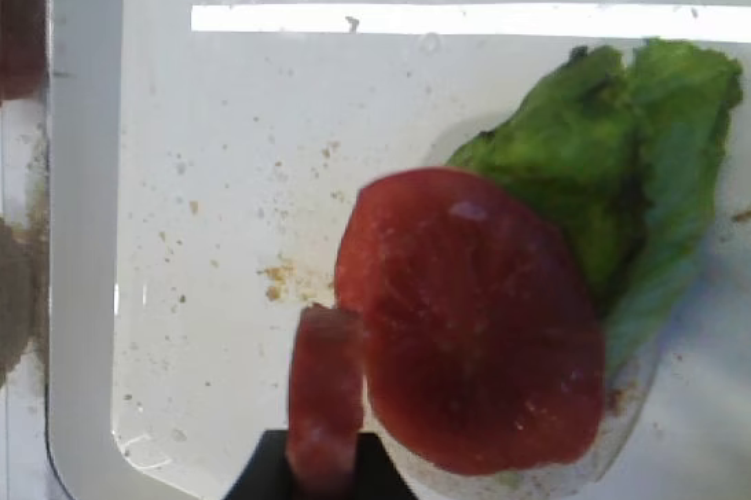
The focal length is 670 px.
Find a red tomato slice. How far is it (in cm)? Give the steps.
Pixel: (466, 291)
Edges: (422, 170), (519, 469)
Size in pixels = √((519 − 422)² + (469 − 170)²) = 314 px
Physical size ≈ 7.8 cm
Depth = focal length × physical size / size in pixels = 670 × 7.8 / 314 = 16.6 cm
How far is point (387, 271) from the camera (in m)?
0.170
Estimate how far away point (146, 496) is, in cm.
26.5
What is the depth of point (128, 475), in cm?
27.3
